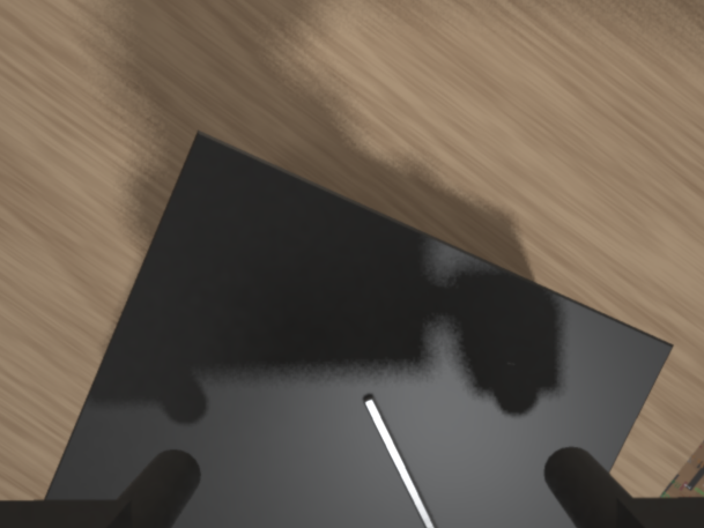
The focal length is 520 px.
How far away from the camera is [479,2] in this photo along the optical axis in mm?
219

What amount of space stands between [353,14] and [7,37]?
0.146 metres

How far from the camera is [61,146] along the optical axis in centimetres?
22.5

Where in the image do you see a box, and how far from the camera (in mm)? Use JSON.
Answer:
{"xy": [328, 331], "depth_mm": 132}

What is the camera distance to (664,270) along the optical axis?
0.228m

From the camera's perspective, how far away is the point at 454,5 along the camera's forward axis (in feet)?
0.720

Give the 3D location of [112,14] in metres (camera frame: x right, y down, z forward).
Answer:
(-0.100, -0.105, 0.221)

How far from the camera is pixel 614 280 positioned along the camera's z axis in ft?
0.748

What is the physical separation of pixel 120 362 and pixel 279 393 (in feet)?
0.134

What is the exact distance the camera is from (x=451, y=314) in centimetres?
13.2

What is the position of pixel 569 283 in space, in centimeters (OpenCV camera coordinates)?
(9.5, 0.9, 22.8)

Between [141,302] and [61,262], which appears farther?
[61,262]

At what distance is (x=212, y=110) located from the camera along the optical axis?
0.733 feet

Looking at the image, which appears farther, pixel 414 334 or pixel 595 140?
pixel 595 140

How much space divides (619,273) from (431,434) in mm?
140

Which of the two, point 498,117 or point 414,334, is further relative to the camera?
point 498,117

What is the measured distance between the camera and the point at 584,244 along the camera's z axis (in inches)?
8.93

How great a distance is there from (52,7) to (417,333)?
0.685 feet
